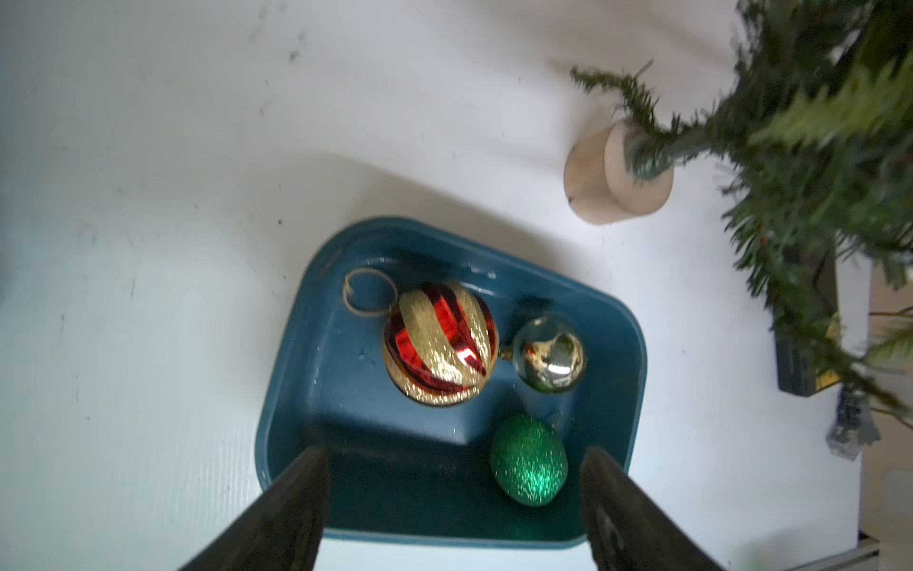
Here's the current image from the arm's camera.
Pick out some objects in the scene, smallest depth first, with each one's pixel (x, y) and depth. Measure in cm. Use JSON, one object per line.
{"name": "red gold striped ornament", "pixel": [440, 343], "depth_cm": 17.9}
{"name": "green glitter ball", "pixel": [528, 460], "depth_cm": 22.8}
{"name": "blue plastic tray", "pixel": [403, 469], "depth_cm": 23.3}
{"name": "shiny gold ornament", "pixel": [547, 353], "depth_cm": 23.6}

